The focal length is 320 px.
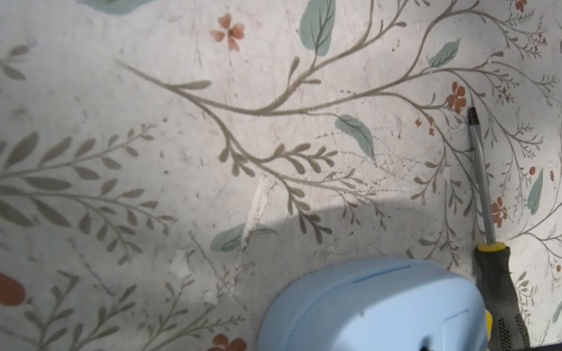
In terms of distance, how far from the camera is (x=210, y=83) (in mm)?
110

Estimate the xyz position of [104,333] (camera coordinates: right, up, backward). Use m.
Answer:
(-0.049, -0.042, -0.093)

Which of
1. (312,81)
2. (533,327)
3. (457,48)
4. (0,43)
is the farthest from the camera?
(533,327)

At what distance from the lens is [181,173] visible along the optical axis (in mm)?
104

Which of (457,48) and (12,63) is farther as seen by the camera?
(457,48)

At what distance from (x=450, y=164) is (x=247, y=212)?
0.12 m

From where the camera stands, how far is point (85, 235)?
92mm

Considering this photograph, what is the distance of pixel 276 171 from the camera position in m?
0.12

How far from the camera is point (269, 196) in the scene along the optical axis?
4.62 inches

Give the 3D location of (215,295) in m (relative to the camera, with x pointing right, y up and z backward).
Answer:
(-0.022, -0.038, -0.107)

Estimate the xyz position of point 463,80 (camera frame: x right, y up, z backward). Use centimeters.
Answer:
(10.0, 4.8, -17.2)

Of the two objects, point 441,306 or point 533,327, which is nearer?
point 441,306

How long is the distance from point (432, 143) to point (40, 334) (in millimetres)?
165

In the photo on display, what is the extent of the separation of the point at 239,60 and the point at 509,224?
0.19m

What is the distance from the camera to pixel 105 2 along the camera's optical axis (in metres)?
0.10

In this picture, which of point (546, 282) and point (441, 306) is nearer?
point (441, 306)

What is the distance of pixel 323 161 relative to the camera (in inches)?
5.06

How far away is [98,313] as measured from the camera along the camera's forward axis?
92 millimetres

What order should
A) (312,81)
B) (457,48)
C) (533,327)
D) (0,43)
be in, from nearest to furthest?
(0,43) → (312,81) → (457,48) → (533,327)

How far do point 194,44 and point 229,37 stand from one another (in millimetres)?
12

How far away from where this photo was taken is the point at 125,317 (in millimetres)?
95

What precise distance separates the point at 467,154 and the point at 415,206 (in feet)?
0.16

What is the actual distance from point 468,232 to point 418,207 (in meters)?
0.05
